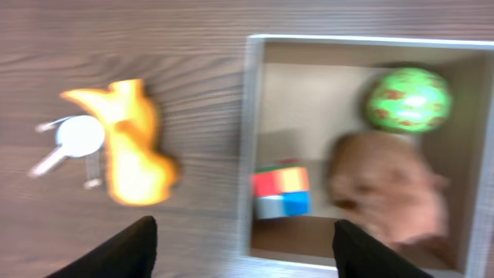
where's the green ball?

in the box, by the brown thing

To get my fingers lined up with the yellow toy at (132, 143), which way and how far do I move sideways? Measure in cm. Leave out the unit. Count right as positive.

-11.8

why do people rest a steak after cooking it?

resting helps the meat hold on to its juices when you cut it.

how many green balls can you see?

there's just one green ball.

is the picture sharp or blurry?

it's quite blurry, so the fine details are lost.

